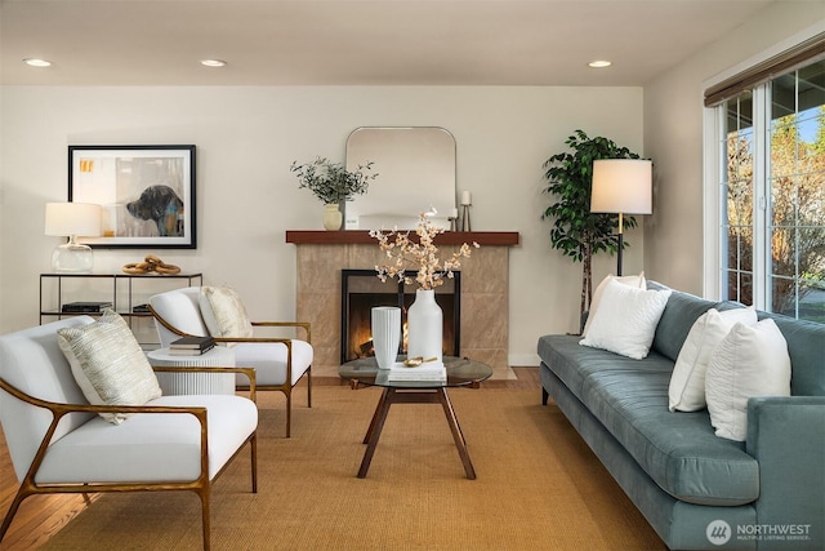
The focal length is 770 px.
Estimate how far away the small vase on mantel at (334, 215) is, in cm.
648.8
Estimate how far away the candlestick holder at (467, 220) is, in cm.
663.7
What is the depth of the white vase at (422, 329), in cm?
409.4
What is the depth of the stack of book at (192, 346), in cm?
377.0
